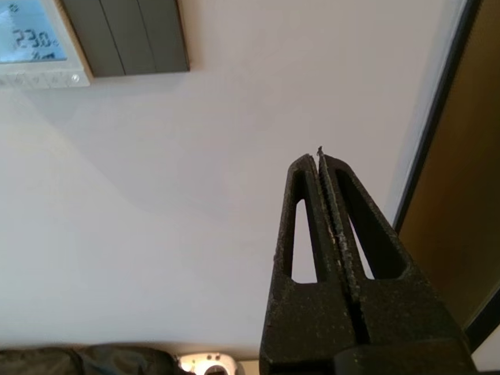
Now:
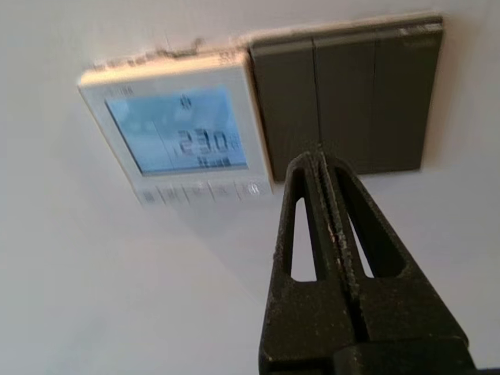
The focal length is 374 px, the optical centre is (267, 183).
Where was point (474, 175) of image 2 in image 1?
[235, 77]
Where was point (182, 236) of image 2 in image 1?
[37, 123]
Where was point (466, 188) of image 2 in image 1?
[233, 87]
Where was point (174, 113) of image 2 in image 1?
[7, 16]
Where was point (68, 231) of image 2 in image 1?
out of view
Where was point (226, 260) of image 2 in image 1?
[76, 145]
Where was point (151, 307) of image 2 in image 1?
[23, 191]
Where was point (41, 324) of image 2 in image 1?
out of view
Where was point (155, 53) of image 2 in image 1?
out of view
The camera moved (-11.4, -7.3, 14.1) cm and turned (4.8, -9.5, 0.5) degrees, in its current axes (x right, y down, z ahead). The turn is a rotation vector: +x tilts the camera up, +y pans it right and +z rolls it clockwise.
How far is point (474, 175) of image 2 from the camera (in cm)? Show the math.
In image 1: (235, 77)
Lens distortion: small
With the camera's turn undone = (235, 77) rotated by (-4.8, 9.5, -0.5) degrees = (296, 110)
Disparity in x = 296 - 474 = -178 px
Pixels from centre = 296 - 267 = 29 px
Depth = (focal length * move right - pixels from centre * move ahead) / disparity = (374 * (-11.4) - 29 * 14.1) / (-178) = (-4263.6 - 408.9) / (-178) = -4672.5 / (-178) = 26.2 cm
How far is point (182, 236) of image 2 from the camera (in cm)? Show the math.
In image 1: (37, 123)
Lens distortion: small
With the camera's turn undone = (37, 123) rotated by (-4.8, 9.5, -0.5) degrees = (117, 160)
Disparity in y = 160 - 236 = -76 px
Pixels from centre = 160 - 183 = -23 px
Depth = (focal length * move down - pixels from centre * move ahead) / disparity = (374 * (-7.3) - (-23) * 14.1) / (-76) = (-2730.2 - (-324.3)) / (-76) = -2405.9 / (-76) = 31.7 cm
